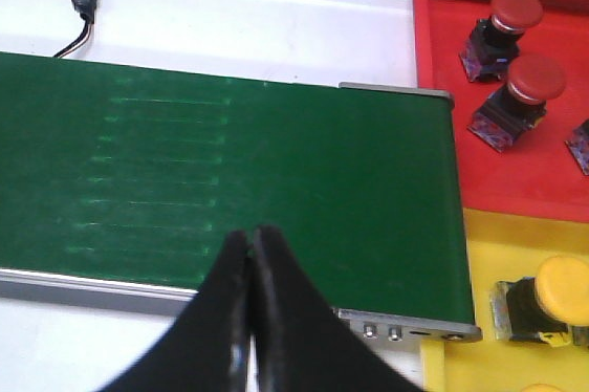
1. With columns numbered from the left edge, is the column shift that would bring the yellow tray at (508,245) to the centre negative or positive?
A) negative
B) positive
A
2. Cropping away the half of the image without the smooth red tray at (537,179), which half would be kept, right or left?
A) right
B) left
A
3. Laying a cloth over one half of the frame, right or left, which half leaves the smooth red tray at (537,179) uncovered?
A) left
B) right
A
